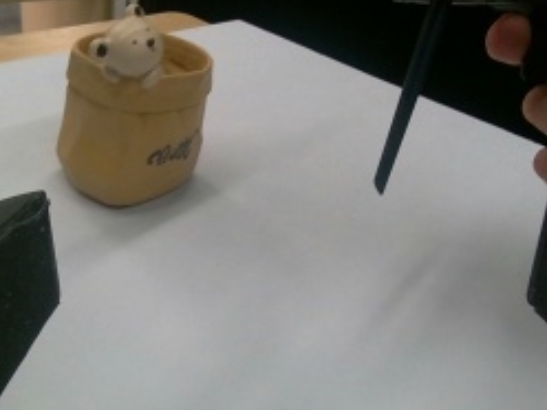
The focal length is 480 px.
Is the point at 305,3 less than 2000 millimeters away from where the picture was taken? Answer yes or no.
Answer:
yes
Which one's nearer, the point at 226,93 or the point at 175,111?
Answer:
The point at 175,111 is closest.
Camera distance of the point at 263,234?
Answer:
Looks like 278 millimeters.
How much farther into the scene does the point at 499,316 lie than the point at 358,342?
Answer:
Close to 39 millimeters.
The point at 519,285 is how far from the camera?
Answer:
It's about 296 millimeters away.
What is the true 3D distance from the point at 499,316 to the point at 263,234?
Answer:
Somewhere around 136 millimeters.
Let me check the distance from the point at 226,93 to the point at 305,3.
Answer:
Straight line: 738 millimeters.
